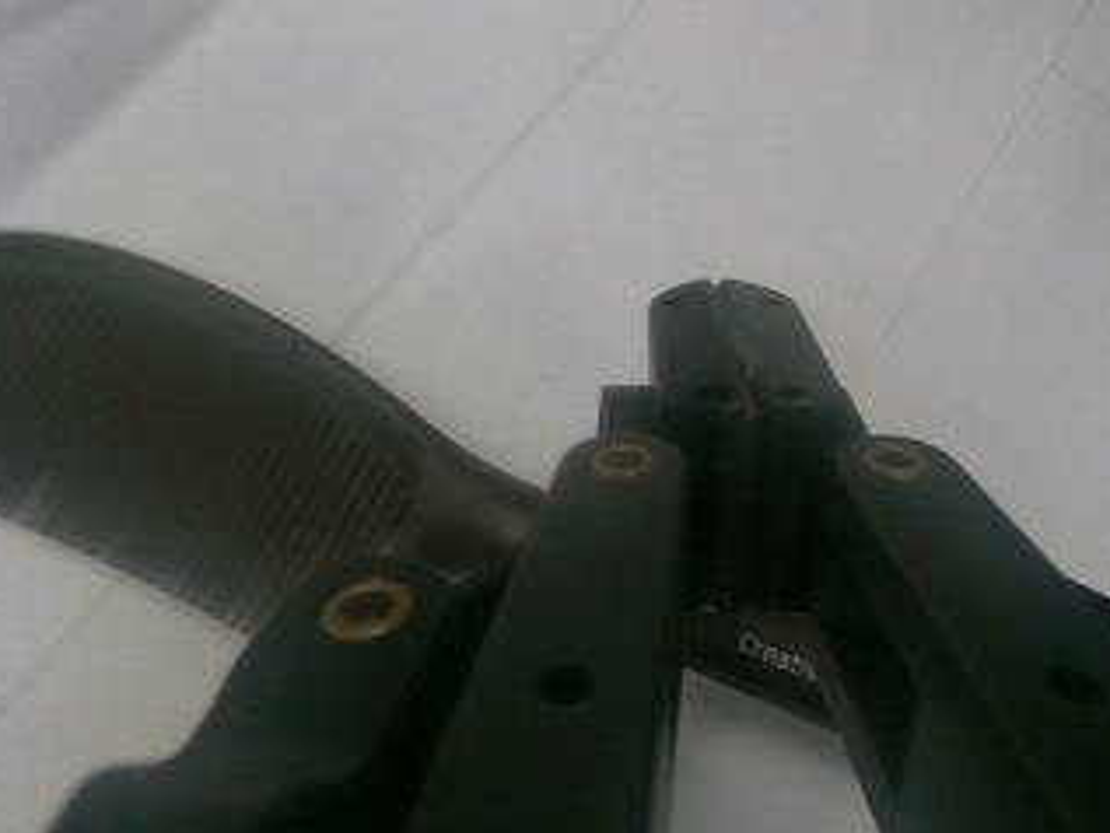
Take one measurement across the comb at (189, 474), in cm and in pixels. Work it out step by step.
Physical span ≈ 5.1 cm
Edge pixels: (141, 580), (262, 316)
Apparent span = sqrt((262 - 141)^2 + (580 - 316)^2) = 290 px
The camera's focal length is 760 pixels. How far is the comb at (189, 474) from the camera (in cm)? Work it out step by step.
Depth = focal length * physical span / apparent span = 760 * 5.1 / 290 = 13.4 cm
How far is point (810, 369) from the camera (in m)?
0.09
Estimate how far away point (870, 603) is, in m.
0.07
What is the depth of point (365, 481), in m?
0.13
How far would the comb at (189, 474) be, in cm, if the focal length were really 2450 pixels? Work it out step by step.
Depth = focal length * physical span / apparent span = 2450 * 5.1 / 290 = 43.1 cm
